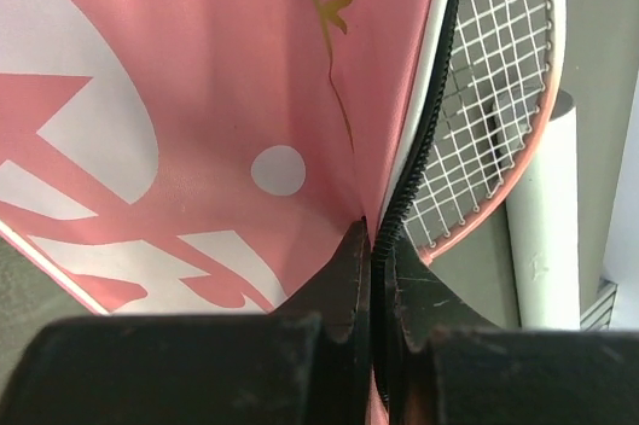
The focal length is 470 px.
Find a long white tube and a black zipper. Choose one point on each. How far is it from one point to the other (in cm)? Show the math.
Long white tube: at (544, 197), depth ≈ 41.3 cm
Black zipper: at (410, 181), depth ≈ 11.4 cm
Gap in the image plane ≈ 14.0 cm
Depth gap = 41.3 − 11.4 = 29.9 cm
Straight-line distance = √(gap in the image plane² + depth gap²) = √(14.0² + 29.9²) = 33.0 cm
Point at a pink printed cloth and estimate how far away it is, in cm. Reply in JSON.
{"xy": [203, 45], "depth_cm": 18.9}
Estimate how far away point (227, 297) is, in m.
0.221
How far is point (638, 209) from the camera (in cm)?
72.1
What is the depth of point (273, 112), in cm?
19.2
